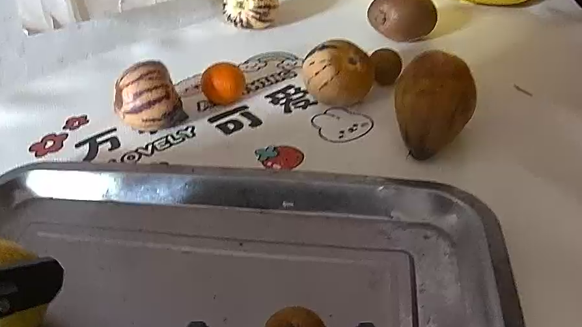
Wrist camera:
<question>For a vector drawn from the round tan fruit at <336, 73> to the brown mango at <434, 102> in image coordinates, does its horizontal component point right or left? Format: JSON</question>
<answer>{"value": "right"}</answer>
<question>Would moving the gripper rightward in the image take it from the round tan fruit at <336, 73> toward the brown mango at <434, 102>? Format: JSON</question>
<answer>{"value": "yes"}</answer>
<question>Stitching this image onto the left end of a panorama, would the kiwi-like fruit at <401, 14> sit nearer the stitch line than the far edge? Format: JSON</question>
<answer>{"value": "yes"}</answer>
